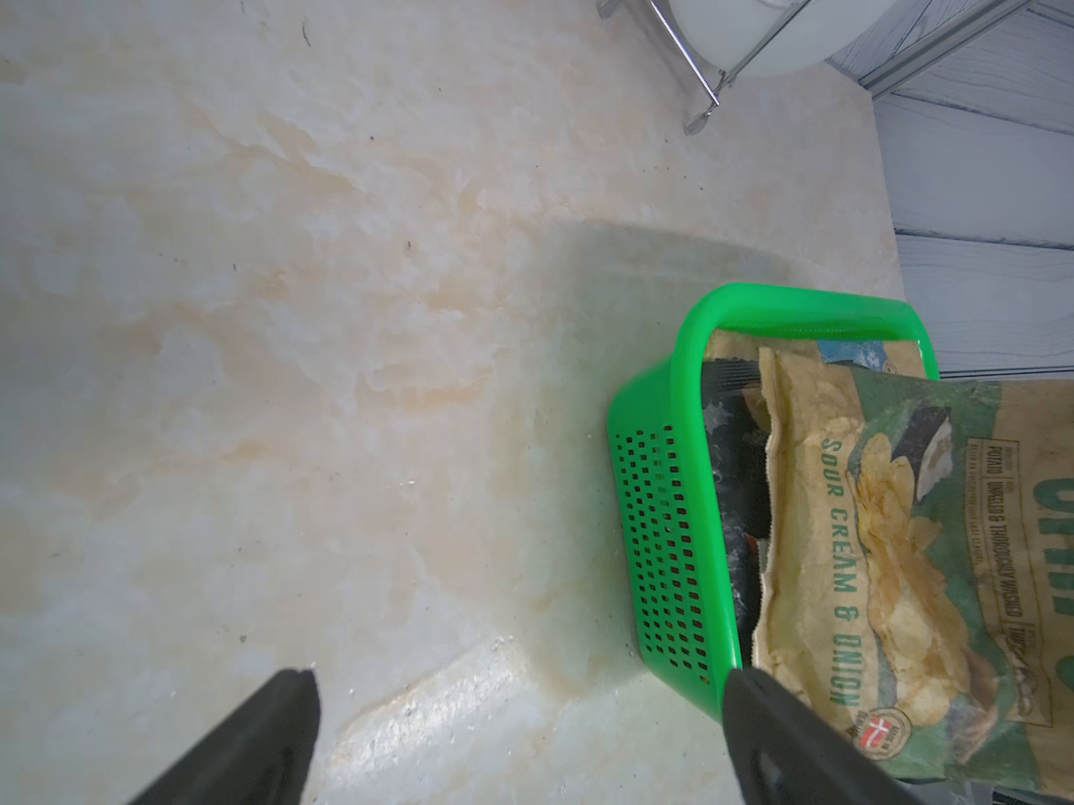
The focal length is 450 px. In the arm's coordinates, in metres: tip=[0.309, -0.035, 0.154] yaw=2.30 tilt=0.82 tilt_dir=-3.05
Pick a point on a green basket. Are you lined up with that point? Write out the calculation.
Green basket: pixel (682, 594)
Where the gripper would land if lowered vertically: (347, 583)
Gap right in the image ≈ 0.164 m
Gap up in the image ≈ -0.012 m
Image right, in the arm's axes = (cos(yaw), sin(yaw)) = (cos(2.30), sin(2.30)) = (-0.666, 0.746)
Image up, in the arm's axes = (-sin(yaw), cos(yaw)) = (-0.746, -0.666)
Move = gap right × image right + gap up × image up = 0.164 × (-0.666, 0.746) + (-0.012) × (-0.746, -0.666) = (-0.100, 0.130) m
Goal = tip + move = (0.309, -0.035) + (-0.100, 0.130) = (0.209, 0.095) m
Length of the move = √((-0.100)² + 0.130²) = 0.164 m
Lined up (within 0.02 m)? 0.164 ≥ 0.02, so no
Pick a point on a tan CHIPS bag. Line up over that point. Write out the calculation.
Tan CHIPS bag: pixel (946, 627)
Where the gripper would land if lowered vertically: (347, 583)
Gap right in the image ≈ 0.253 m
Gap up in the image ≈ -0.023 m
Image right, in the arm's axes = (cos(yaw), sin(yaw)) = (cos(2.30), sin(2.30)) = (-0.666, 0.746)
Image up, in the arm's axes = (-sin(yaw), cos(yaw)) = (-0.746, -0.666)
Move = gap right × image right + gap up × image up = 0.253 × (-0.666, 0.746) + (-0.023) × (-0.746, -0.666) = (-0.151, 0.204) m
Goal = tip + move = (0.309, -0.035) + (-0.151, 0.204) = (0.158, 0.169) m
Length of the move = √((-0.151)² + 0.204²) = 0.254 m
Lined up to begin with (within 0.02 m)? 0.254 ≥ 0.02, so no
